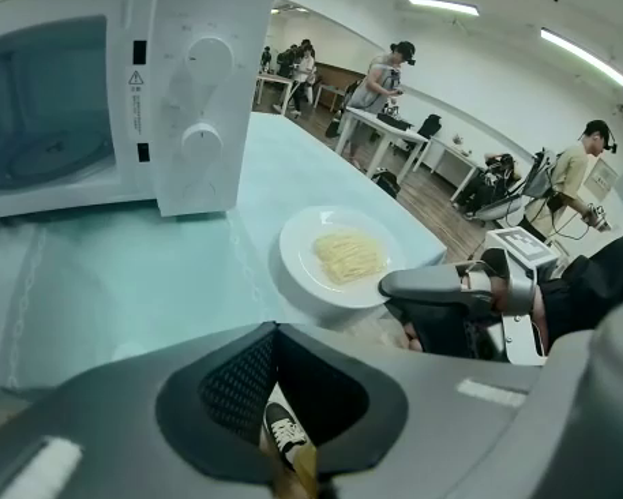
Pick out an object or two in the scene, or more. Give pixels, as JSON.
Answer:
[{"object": "plate", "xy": [300, 254]}]

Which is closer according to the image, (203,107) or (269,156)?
(203,107)

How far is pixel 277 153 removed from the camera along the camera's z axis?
1.537 feet

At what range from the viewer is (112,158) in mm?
189

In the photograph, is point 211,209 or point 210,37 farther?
point 211,209

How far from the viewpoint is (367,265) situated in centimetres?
24.4

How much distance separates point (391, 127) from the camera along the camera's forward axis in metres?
1.707

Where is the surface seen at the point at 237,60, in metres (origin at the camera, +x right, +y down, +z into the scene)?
(-0.057, -0.160, 0.124)

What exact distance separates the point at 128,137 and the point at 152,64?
84 millimetres

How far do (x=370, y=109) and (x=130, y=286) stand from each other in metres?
2.625

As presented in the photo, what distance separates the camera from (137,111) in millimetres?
126

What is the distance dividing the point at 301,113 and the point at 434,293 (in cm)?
503.7

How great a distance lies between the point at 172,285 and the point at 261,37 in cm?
24.9

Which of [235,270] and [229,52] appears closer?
[229,52]

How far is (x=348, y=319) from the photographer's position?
0.222 m

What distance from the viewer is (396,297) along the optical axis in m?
0.207

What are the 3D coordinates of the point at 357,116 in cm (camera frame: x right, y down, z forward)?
(49.6, -129.0, 178.7)

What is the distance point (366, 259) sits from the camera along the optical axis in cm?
24.9
